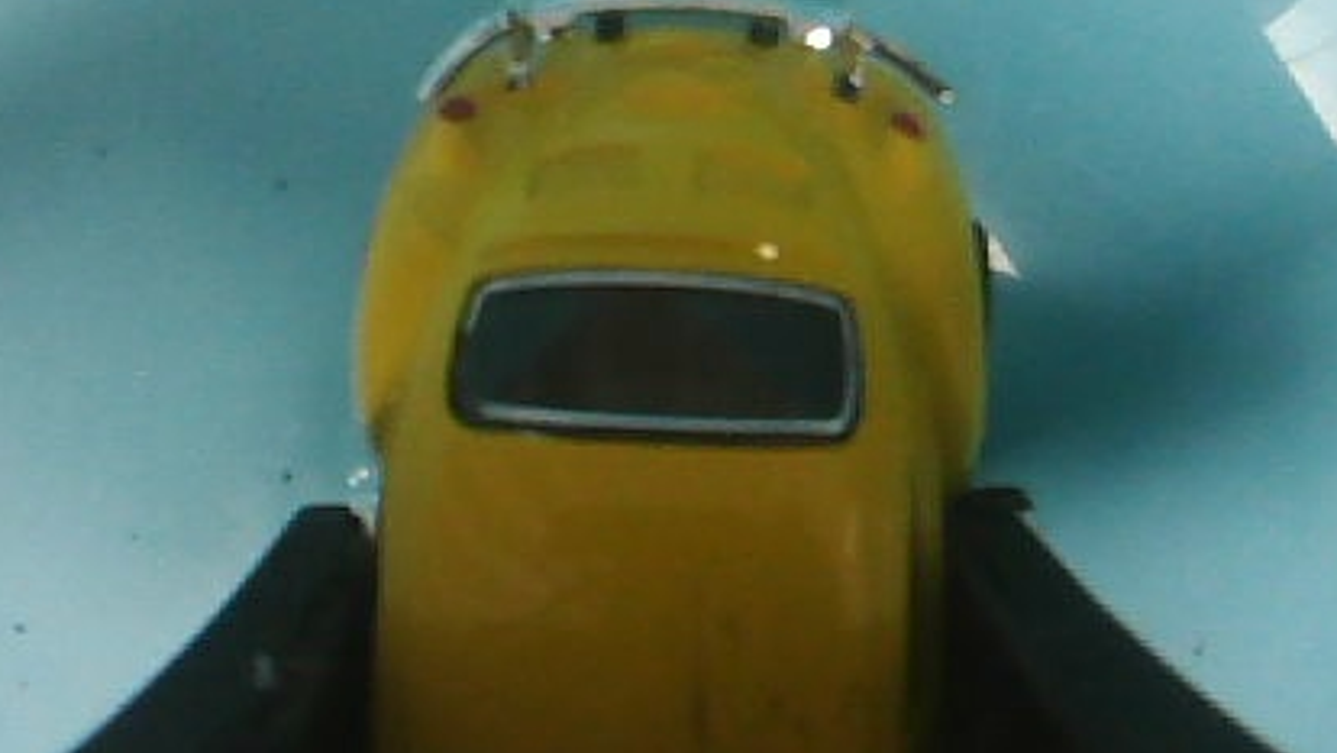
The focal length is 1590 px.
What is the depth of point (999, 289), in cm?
14.4
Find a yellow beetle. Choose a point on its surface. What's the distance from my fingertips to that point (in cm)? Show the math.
Where the fingertips would meet: pixel (645, 708), depth ≈ 11.6 cm
Yellow beetle: pixel (673, 366), depth ≈ 10.2 cm
Ahead = object depth - fingertip depth = 10.2 - 11.6 = -1.4 cm
Right of the fingertips ≈ 0.2 cm
Down from the fingertips ≈ -2.6 cm
Straight-line distance = √(ahead² + right² + down²) = √((-1.4)² + 0.2² + (-2.6)²) = 3.0 cm
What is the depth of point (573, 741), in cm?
9.6
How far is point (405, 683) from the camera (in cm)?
9.7
